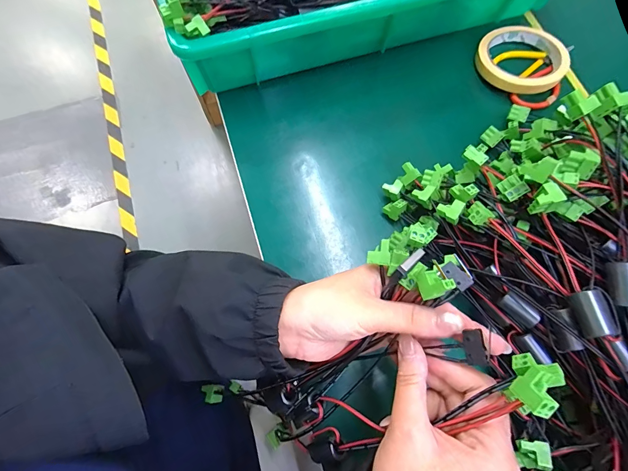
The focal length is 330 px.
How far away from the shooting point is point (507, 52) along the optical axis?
0.39m

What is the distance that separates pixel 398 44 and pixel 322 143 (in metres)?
0.16

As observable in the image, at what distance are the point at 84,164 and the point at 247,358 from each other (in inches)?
56.16

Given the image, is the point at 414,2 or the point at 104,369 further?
the point at 414,2

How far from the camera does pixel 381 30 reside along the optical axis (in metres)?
0.36

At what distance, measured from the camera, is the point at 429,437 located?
18.1 cm

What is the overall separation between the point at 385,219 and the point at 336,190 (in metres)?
0.06

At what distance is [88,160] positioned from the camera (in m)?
1.31

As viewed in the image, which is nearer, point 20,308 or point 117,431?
point 20,308

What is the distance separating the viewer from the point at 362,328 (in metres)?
0.20

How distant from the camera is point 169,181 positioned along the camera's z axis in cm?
126.0

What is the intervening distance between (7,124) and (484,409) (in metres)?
1.91

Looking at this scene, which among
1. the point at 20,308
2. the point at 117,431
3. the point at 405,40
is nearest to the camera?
the point at 20,308

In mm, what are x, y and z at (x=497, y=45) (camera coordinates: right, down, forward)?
(217, -225, 392)

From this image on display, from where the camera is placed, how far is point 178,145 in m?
1.31

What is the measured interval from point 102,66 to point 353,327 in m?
1.82

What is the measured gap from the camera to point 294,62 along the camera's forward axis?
1.209 feet

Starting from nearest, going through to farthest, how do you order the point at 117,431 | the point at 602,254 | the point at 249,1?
the point at 117,431 < the point at 602,254 < the point at 249,1

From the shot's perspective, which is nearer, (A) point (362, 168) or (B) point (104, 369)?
(B) point (104, 369)

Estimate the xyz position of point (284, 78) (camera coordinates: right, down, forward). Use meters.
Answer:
(-0.034, -0.179, 0.377)

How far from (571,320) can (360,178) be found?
0.693ft

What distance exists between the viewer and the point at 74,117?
1.37 metres

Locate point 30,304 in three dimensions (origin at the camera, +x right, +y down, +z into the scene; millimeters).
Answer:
(-155, 38, 181)
